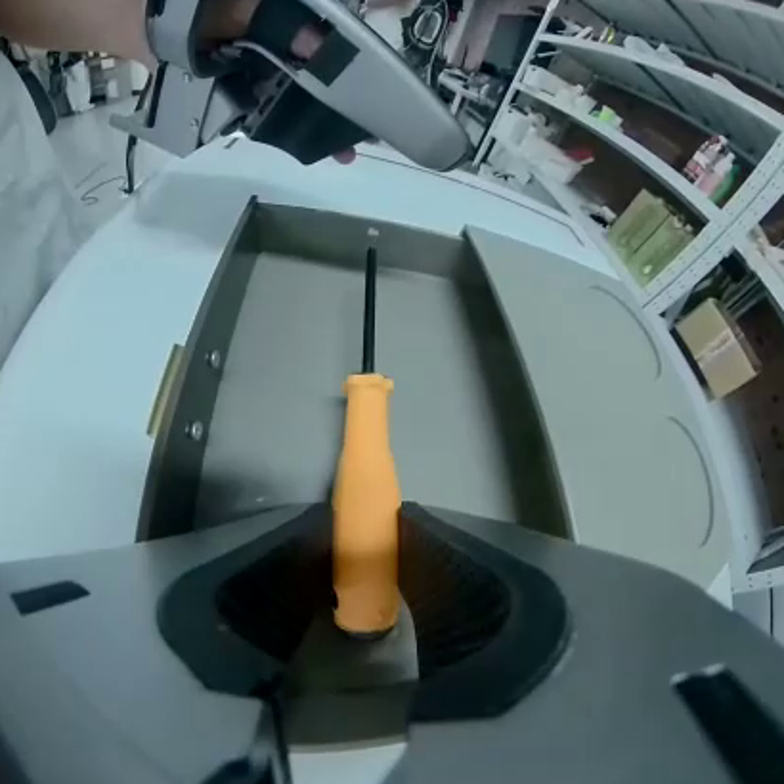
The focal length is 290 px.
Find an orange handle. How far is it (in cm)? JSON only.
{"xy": [366, 488], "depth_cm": 10.0}
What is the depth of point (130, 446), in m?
0.103
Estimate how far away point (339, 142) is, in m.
0.134
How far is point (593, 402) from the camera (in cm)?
11.4
